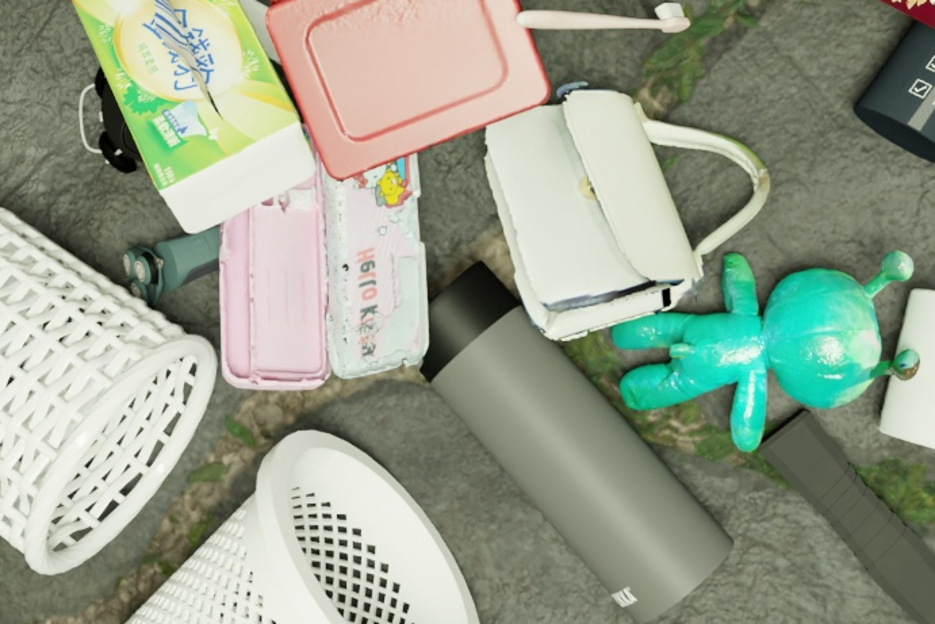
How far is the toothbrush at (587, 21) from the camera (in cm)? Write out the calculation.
Edges: (516, 18), (688, 18)
True size across the line of sight ≈ 10.9 cm
Size in pixels = 688 − 516 = 172 px
Focal length ≈ 1240 px
Depth = focal length × true size ÷ size in pixels = 1240 × 10.9 ÷ 172 = 78.6 cm
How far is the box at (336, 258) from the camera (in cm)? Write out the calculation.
Edges: (319, 161), (319, 386)
True size across the line of sight ≈ 15.5 cm
Size in pixels = 386 − 161 = 225 px
Depth = focal length × true size ÷ size in pixels = 1240 × 15.5 ÷ 225 = 85.4 cm
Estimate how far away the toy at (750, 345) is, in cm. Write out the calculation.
Edges: (623, 400), (913, 264)
True size across the line of sight ≈ 20.3 cm
Size in pixels = √((913 − 623)² + (400 − 264)²) = 320 px
Depth = focal length × true size ÷ size in pixels = 1240 × 20.3 ÷ 320 = 78.7 cm
